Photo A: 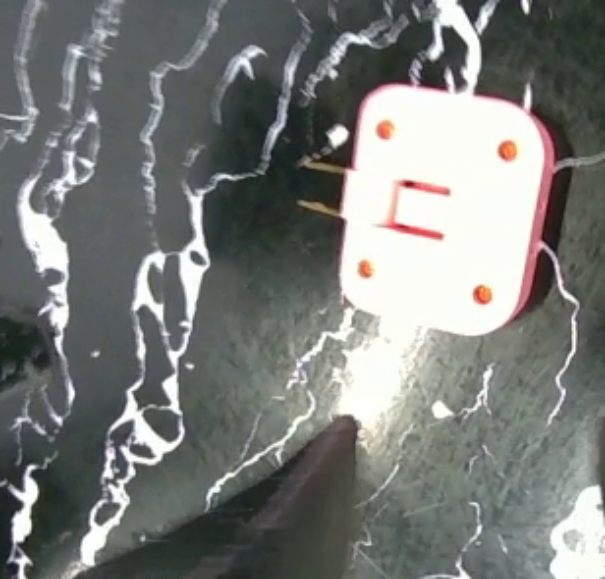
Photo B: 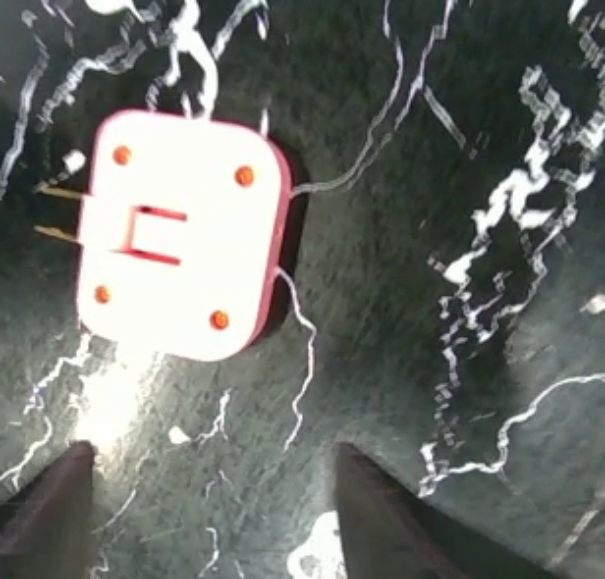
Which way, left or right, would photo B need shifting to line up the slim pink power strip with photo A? Right
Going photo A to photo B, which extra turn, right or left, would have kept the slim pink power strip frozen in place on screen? Left
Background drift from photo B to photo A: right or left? Right
